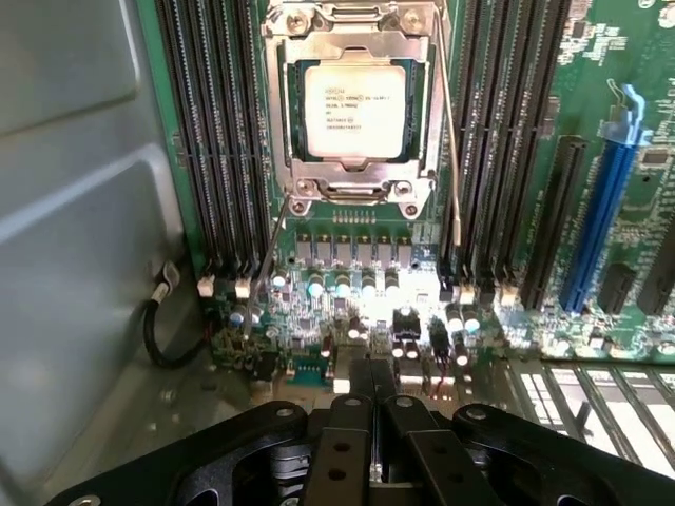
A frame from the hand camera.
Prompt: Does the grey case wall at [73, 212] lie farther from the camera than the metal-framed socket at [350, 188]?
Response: no

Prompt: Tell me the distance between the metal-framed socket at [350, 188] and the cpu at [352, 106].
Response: roughly 3.7 centimetres

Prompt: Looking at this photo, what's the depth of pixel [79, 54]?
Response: roughly 14.3 centimetres

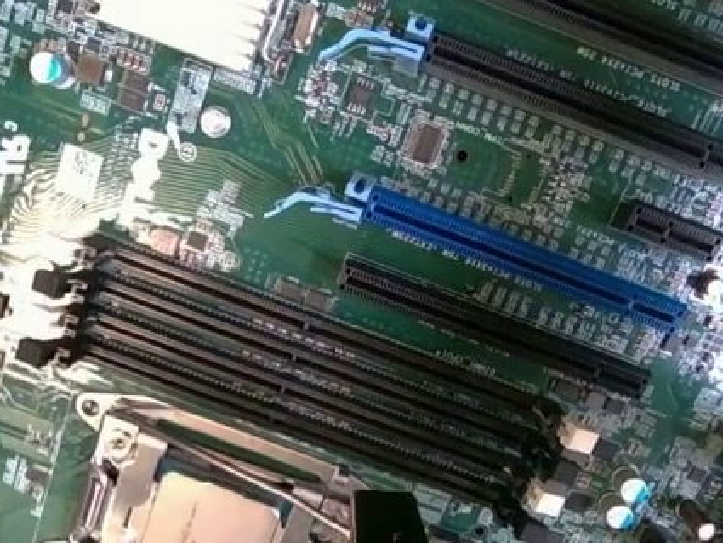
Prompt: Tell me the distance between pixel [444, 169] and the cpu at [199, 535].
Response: roughly 13.0 centimetres

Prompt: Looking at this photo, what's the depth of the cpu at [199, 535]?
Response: roughly 19.7 centimetres

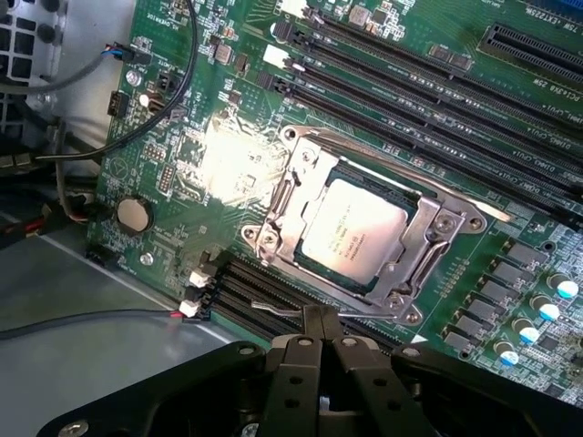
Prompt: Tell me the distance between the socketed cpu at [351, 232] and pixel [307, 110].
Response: roughly 6.0 centimetres

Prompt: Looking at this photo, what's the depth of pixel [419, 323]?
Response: roughly 18.0 centimetres

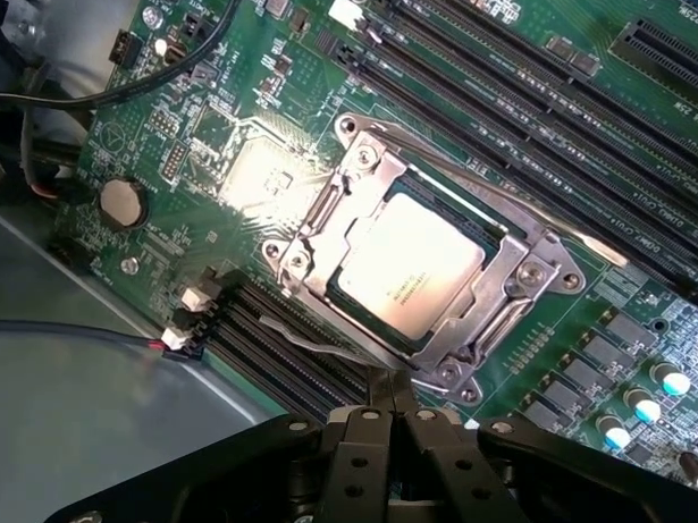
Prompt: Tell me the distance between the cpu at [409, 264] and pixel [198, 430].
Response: roughly 11.6 centimetres

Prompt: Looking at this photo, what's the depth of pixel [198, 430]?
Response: roughly 18.9 centimetres

